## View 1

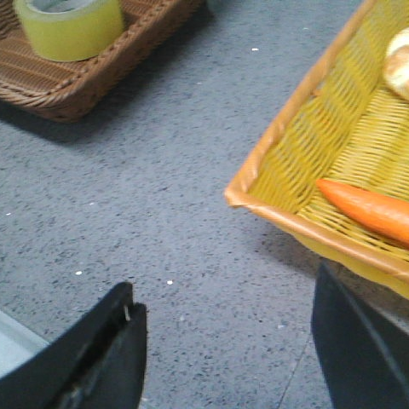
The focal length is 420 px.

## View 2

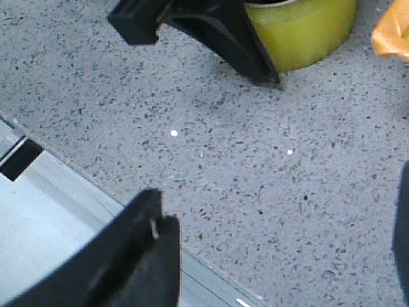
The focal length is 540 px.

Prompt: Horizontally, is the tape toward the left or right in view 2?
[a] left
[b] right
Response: [b] right

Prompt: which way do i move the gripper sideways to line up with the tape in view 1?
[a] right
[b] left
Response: [b] left

